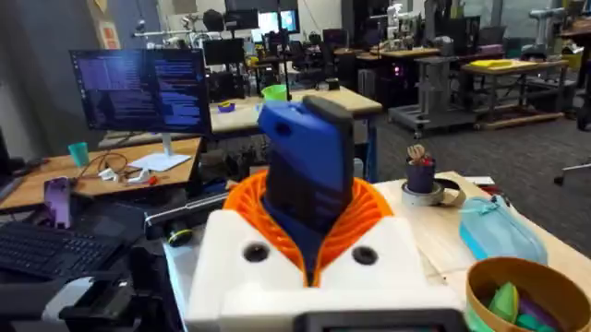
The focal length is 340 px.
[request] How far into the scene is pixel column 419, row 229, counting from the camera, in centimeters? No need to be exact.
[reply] In this image, the depth of pixel column 419, row 229 is roughly 73 cm.
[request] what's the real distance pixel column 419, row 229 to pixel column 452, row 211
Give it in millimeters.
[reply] A string stretched from pixel column 419, row 229 to pixel column 452, row 211 would measure 109 mm.
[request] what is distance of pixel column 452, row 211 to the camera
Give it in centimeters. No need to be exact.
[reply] Pixel column 452, row 211 sits 78 cm from the camera.
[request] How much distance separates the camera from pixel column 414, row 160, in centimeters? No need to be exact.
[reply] From where the picture was taken, pixel column 414, row 160 is about 81 cm away.
